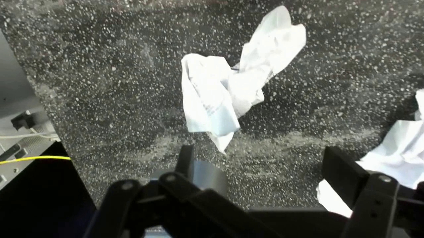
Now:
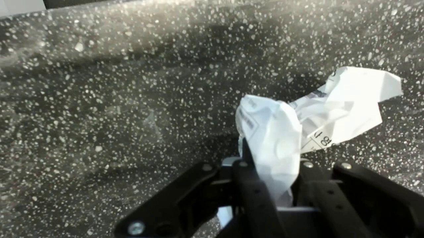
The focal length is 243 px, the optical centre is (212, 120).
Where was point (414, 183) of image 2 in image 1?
[340, 115]
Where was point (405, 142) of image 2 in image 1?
[332, 81]
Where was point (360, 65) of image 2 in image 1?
[293, 17]
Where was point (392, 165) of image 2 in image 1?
[322, 99]
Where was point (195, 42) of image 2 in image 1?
out of view
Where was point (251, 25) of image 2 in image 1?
out of view
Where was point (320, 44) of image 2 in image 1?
out of view
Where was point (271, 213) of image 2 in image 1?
on the gripper
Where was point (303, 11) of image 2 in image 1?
out of view
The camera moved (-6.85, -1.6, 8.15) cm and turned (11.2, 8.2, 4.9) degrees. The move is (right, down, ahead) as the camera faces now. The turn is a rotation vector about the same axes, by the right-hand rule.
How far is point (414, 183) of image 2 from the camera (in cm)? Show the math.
Same point in image 1: (340, 115)
Lens distortion: small
Corrected for the turn = (340, 115) rotated by (-11.2, -8.2, -4.9) degrees = (301, 153)
Parallax in x = 301 − 414 = -113 px
Pixels from centre = 301 − 212 = 89 px
Depth = (focal length × move right − pixels from centre × move ahead) ÷ parallax = (243 × (-6.85) − 89 × 8.15) ÷ (-113) = (-1664.55 − 725.35) ÷ (-113) = -2389.9 ÷ (-113) = 21.1 cm
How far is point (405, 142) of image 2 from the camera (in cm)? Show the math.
Same point in image 1: (332, 81)
Lens distortion: small
Corrected for the turn = (332, 81) rotated by (-11.2, -8.2, -4.9) degrees = (288, 122)
Parallax in x = 288 − 405 = -117 px
Pixels from centre = 288 − 212 = 76 px
Depth = (focal length × move right − pixels from centre × move ahead) ÷ parallax = (243 × (-6.85) − 76 × 8.15) ÷ (-117) = (-1664.55 − 619.4) ÷ (-117) = -2283.95 ÷ (-117) = 19.5 cm
